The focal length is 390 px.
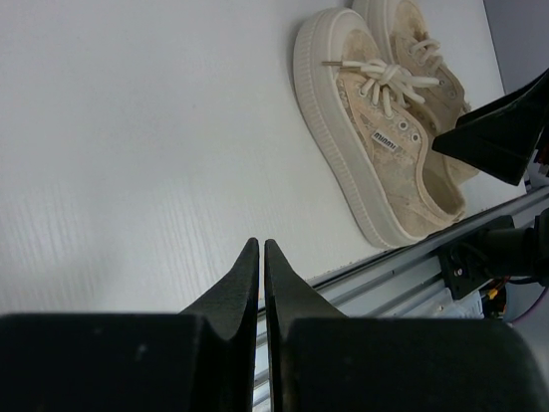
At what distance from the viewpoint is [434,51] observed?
0.418 m

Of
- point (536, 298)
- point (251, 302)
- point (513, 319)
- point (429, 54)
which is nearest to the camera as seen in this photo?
point (251, 302)

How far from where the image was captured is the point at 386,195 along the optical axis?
14.47 inches

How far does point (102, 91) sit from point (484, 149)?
30.4 centimetres

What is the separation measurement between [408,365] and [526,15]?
0.863 metres

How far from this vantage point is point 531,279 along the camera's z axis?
0.486 metres

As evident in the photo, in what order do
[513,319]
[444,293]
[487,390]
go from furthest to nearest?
[513,319]
[444,293]
[487,390]

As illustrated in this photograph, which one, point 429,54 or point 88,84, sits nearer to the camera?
point 88,84

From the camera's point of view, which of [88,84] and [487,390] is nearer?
[487,390]

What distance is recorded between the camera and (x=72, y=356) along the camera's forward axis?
31 millimetres

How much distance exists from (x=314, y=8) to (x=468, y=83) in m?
0.309

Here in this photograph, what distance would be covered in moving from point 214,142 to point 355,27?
0.176 metres

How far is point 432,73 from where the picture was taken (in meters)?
0.401

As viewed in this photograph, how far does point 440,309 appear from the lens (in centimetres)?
46.8

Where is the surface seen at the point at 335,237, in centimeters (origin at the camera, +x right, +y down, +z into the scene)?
(5.9, 3.1, 38.5)

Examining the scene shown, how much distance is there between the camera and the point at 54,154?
248mm

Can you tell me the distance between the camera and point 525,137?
30.2cm

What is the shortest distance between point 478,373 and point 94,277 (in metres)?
0.261

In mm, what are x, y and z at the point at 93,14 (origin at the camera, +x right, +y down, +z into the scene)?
(-129, -137, 274)

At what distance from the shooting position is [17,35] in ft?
0.802

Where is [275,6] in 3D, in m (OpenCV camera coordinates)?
(0.001, -0.194, 0.378)

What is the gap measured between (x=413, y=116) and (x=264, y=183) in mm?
154

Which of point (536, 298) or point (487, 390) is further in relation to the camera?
point (536, 298)
